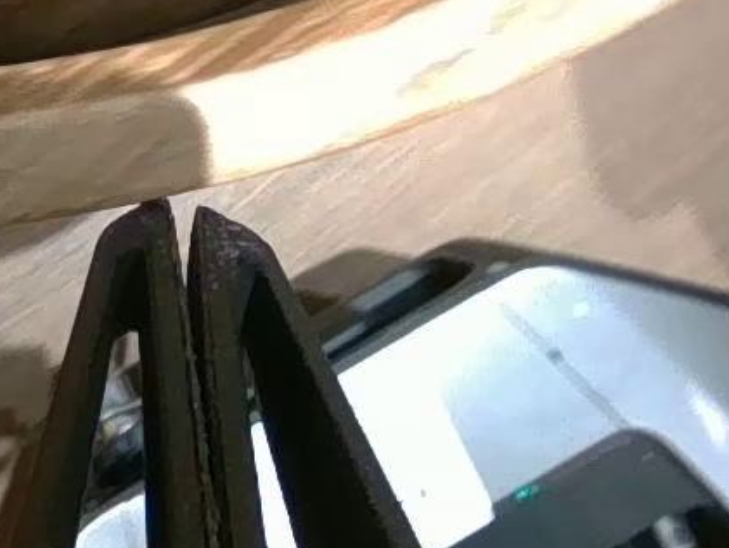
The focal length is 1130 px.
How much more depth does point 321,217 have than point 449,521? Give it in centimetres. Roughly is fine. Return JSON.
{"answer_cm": 19}
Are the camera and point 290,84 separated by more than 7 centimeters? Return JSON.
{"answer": true}
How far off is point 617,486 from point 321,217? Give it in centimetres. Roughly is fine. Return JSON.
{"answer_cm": 24}
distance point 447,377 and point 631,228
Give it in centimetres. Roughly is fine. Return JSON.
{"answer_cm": 32}
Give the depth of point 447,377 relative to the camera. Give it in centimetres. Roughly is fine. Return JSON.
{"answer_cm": 49}
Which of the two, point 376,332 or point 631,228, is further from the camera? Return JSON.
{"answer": "point 631,228"}
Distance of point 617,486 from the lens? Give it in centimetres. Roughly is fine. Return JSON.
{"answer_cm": 54}
